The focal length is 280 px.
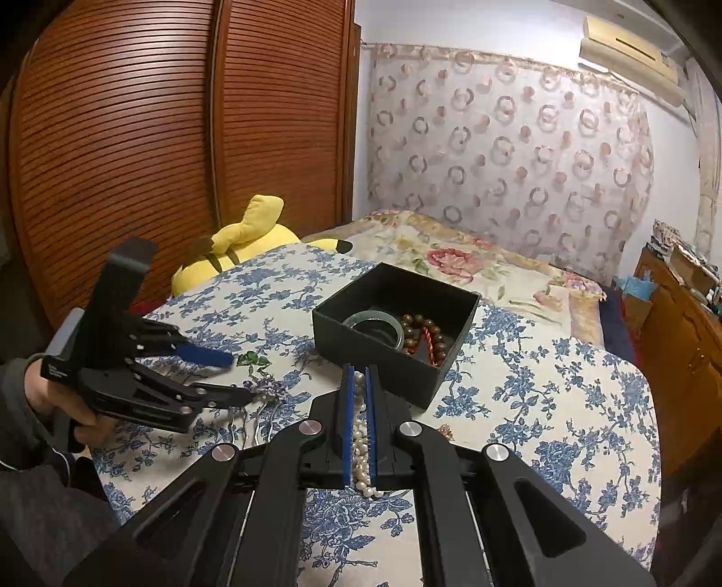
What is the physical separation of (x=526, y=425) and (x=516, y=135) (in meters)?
2.05

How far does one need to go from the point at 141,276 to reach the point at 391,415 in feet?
0.48

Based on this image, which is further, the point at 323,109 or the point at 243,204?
the point at 323,109

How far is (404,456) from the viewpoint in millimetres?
68

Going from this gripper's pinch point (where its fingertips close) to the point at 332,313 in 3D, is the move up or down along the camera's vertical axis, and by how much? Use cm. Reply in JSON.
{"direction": "up", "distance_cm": 2.8}

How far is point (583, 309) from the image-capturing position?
881 millimetres

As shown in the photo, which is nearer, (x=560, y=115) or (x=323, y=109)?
(x=323, y=109)

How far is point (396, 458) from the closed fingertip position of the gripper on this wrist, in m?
0.06

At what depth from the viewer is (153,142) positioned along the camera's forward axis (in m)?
0.55

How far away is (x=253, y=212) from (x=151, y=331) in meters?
0.54

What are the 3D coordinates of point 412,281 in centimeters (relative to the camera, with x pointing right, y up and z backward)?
(6.2, 2.7, -32.3)

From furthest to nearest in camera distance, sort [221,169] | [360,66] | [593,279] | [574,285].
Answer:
[360,66] → [593,279] → [574,285] → [221,169]

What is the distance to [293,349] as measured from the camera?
293 millimetres

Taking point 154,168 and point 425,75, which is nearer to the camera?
point 154,168

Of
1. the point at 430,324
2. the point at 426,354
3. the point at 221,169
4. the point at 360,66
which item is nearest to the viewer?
the point at 426,354

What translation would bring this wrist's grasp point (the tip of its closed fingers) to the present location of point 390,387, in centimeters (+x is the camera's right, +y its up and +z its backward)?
(2.6, -3.8, -11.4)

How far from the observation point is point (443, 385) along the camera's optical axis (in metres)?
0.26

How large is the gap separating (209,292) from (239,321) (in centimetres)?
10.4

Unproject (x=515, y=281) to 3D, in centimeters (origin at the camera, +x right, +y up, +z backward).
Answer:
(66.0, 10.1, -104.9)

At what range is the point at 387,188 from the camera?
2.23 meters

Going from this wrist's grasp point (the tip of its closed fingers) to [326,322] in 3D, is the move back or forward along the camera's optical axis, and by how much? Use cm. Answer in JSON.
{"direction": "forward", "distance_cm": 12.1}

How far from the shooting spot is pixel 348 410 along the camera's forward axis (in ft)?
0.28

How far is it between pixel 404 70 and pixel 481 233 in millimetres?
1481

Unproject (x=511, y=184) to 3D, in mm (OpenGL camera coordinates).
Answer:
(1107, 879, -1667)

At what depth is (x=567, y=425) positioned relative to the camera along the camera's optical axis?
0.20 m

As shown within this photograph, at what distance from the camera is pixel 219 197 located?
81.4 centimetres

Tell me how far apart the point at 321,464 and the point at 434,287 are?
10.62 inches
